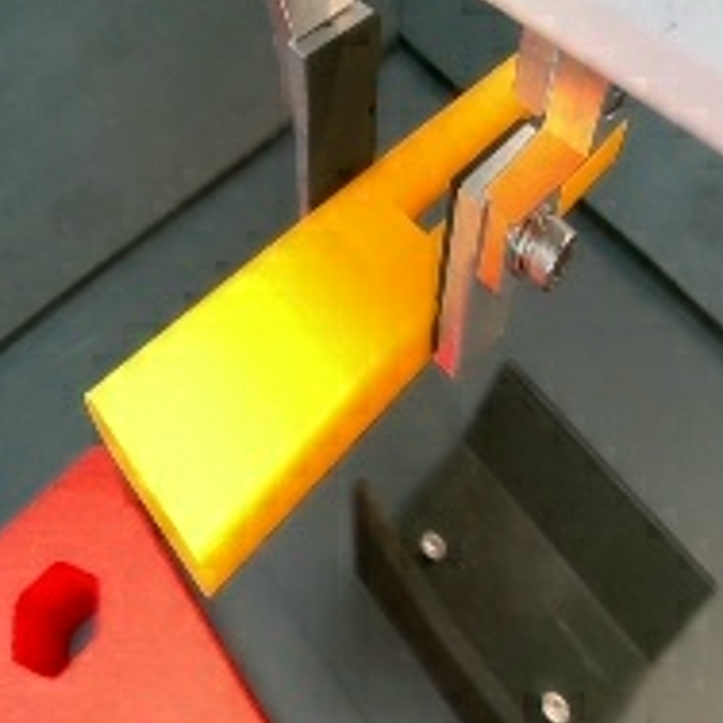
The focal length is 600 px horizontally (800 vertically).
What depth does the camera see pixel x=124, y=278 at? (in m)
approximately 0.370 m
Pixel x=340, y=201 is how far from the camera? (in m)
approximately 0.148 m
does the camera sit more than 0.05 m from pixel x=501, y=282
yes
Which has the lower depth value, pixel x=244, y=505 or pixel x=371, y=240?
pixel x=244, y=505
